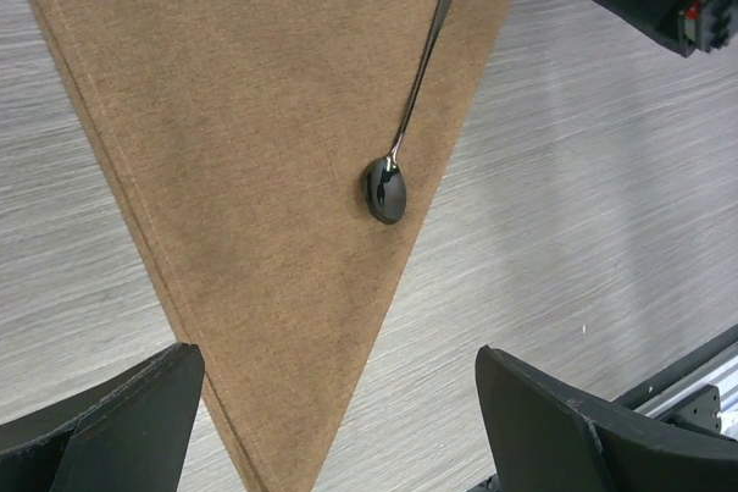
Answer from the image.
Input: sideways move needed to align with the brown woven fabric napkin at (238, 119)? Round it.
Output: 7 cm left
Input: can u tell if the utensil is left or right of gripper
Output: Right
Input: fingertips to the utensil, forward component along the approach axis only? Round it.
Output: Around 20 cm
